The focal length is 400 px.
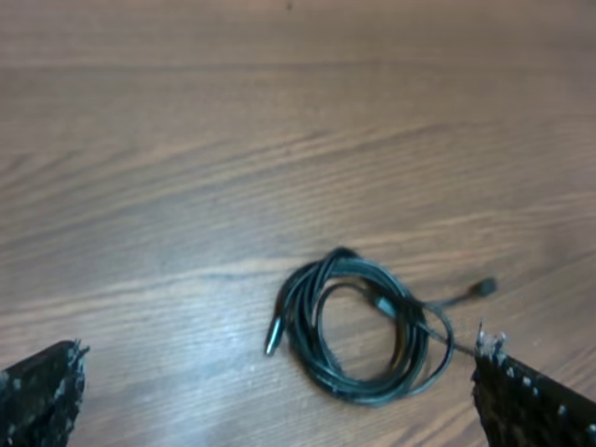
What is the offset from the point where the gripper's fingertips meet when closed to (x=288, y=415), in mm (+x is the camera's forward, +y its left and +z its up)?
(205, 3, -110)

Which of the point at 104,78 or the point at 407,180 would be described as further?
the point at 407,180

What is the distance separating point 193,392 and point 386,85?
0.396 m

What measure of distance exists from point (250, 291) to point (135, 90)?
215mm

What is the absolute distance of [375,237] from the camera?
0.391 m

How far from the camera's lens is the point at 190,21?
16.68 inches

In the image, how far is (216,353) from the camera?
11.83 inches

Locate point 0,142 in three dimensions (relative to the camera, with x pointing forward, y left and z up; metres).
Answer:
(0.308, 0.235, 0.064)

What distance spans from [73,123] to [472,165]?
422mm

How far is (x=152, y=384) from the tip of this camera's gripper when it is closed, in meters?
0.221

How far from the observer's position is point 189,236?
32.9 cm

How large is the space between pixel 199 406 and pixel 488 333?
10.86 inches

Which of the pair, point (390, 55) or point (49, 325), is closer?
point (49, 325)

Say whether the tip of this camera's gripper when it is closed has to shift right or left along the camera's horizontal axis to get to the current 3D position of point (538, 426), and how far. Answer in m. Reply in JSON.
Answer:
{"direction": "right", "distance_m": 0.049}

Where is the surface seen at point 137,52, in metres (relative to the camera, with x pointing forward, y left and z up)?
(0.386, 0.157, 0.166)

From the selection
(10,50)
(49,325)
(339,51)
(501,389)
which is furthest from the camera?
(339,51)

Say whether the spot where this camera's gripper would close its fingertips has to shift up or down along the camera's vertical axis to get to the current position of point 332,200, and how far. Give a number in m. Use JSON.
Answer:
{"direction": "up", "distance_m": 0.056}

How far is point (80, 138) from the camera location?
0.332 m

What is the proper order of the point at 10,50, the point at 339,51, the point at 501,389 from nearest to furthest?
the point at 501,389 → the point at 10,50 → the point at 339,51

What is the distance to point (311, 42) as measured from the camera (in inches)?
18.60

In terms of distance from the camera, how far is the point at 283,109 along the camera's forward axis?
0.417 metres

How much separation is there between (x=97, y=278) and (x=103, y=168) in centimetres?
9.5

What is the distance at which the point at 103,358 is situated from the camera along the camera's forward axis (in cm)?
27.4

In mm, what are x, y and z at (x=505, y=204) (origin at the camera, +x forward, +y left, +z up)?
(473, -240, 22)

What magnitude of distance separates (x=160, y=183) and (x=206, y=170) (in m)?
0.042

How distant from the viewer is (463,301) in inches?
15.61

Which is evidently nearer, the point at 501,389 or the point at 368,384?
the point at 501,389
